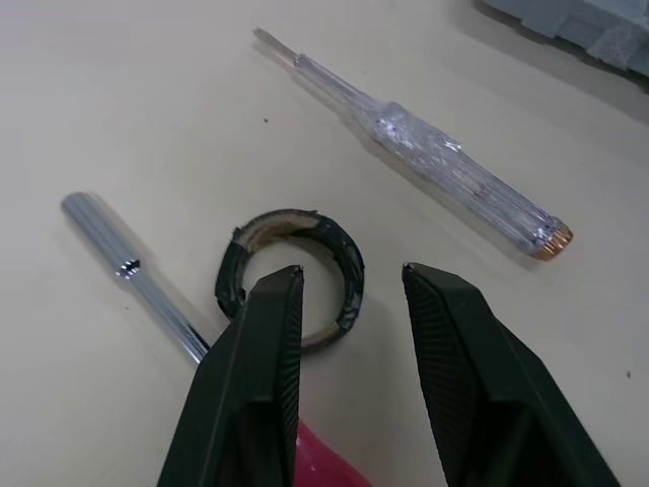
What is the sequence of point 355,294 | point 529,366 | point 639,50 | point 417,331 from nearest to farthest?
point 529,366 → point 417,331 → point 355,294 → point 639,50

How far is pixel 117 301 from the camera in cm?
12.8

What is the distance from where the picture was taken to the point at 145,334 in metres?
0.12

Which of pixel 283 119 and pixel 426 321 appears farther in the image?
pixel 283 119

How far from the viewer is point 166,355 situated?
122 mm

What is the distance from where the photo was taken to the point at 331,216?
5.52 inches

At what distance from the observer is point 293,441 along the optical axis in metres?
0.07

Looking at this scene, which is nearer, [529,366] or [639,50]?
[529,366]

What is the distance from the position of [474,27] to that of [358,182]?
85 mm

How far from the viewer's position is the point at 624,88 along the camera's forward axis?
0.15m

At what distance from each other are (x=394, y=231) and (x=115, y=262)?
93 mm

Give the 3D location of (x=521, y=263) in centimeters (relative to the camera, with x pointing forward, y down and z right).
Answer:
(13.2, 0.6, 6.7)

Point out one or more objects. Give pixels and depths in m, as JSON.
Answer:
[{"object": "tape roll", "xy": [341, 254], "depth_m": 0.123}]

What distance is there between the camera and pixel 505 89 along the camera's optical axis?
0.15 meters

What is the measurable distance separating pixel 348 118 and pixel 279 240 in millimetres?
59

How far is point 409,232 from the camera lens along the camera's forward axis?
5.45 inches

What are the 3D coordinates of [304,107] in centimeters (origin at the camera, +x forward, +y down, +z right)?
(15.8, -5.5, -0.7)

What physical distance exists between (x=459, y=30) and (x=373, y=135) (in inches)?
2.50
